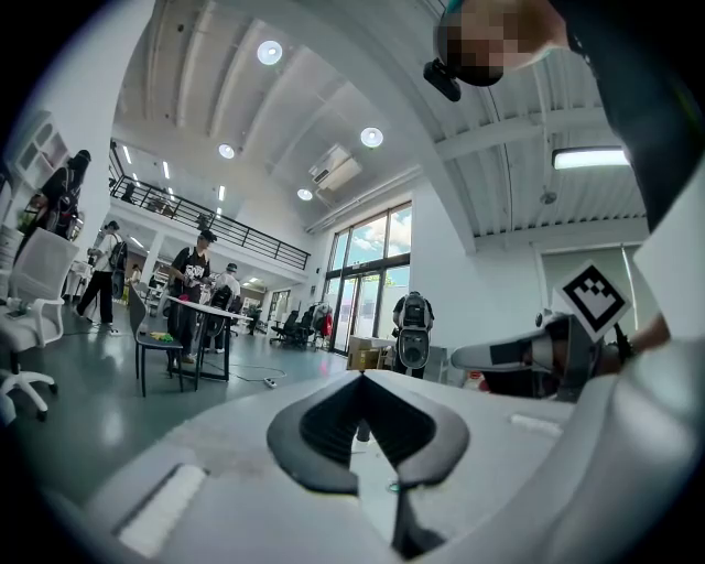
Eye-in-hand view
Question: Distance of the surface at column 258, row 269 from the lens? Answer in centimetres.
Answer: The surface at column 258, row 269 sits about 509.1 centimetres away.

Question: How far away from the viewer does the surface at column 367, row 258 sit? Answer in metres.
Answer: The surface at column 367, row 258 sits about 4.656 metres away.

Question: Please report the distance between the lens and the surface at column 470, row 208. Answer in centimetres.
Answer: Looks like 186.2 centimetres.

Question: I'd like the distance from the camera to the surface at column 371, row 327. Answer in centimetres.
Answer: Looks like 387.8 centimetres.

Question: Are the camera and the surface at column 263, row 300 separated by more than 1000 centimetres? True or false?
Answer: False.

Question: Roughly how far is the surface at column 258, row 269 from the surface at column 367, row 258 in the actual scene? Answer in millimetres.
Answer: Looks like 3663 millimetres.

